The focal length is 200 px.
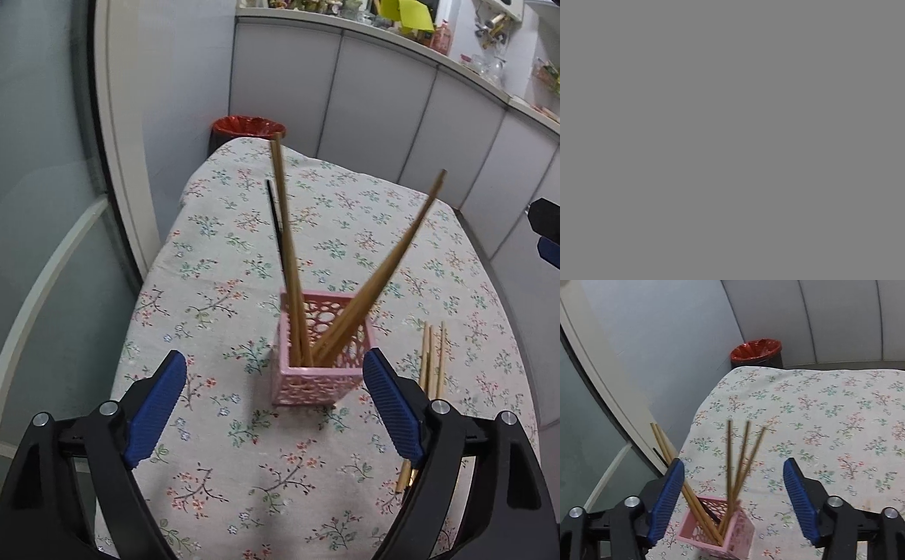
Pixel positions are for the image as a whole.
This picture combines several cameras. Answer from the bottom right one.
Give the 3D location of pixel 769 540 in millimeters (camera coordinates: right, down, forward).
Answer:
(58, 195, 281)

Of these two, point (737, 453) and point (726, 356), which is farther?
point (726, 356)

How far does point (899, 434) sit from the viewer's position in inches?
12.40

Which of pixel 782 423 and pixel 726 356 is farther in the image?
pixel 726 356

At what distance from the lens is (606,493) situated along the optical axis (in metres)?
0.328

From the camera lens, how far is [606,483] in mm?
332

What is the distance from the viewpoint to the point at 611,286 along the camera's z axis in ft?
1.356

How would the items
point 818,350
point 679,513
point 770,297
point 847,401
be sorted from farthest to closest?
1. point 818,350
2. point 770,297
3. point 847,401
4. point 679,513

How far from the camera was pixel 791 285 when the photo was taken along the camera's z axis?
2.629 ft

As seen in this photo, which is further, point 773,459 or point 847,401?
point 847,401

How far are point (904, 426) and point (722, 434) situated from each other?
0.440m

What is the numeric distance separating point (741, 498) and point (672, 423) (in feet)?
1.349

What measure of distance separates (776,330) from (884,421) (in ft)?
2.725

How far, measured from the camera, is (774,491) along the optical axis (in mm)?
351

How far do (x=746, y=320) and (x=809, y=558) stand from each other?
1.107 metres

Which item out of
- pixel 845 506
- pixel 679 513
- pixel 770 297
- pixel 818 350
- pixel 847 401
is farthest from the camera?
pixel 818 350

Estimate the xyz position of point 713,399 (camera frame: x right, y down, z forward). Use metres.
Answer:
(-0.054, -0.061, 0.597)

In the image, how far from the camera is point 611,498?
0.340 m

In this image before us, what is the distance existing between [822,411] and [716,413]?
282 mm

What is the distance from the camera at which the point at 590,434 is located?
0.321 meters

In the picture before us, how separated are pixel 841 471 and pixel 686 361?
2.086 ft

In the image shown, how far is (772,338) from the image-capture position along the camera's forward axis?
1054 mm

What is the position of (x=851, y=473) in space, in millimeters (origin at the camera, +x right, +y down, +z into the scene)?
(213, 99, 312)
